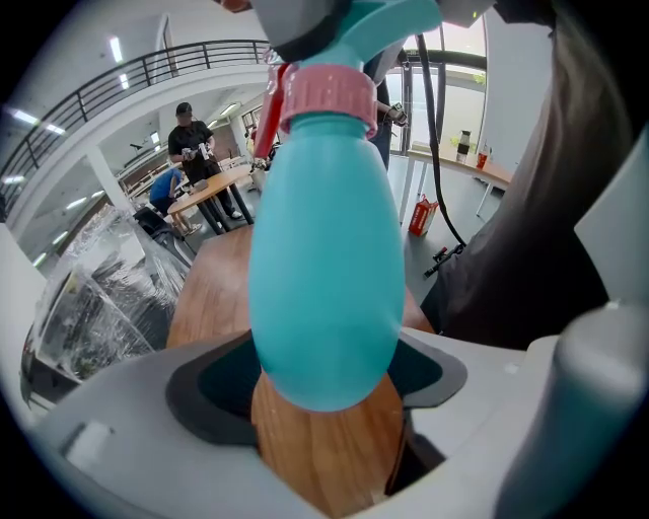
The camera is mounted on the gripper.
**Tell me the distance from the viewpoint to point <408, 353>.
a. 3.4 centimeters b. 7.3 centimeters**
b

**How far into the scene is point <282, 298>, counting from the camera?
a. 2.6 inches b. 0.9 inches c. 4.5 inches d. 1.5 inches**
a

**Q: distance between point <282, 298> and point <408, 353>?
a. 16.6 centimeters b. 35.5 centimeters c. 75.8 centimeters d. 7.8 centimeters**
d

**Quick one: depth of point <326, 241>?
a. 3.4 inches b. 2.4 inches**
b

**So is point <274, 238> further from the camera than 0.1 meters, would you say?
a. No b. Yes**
a

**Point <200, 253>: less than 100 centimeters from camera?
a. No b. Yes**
b

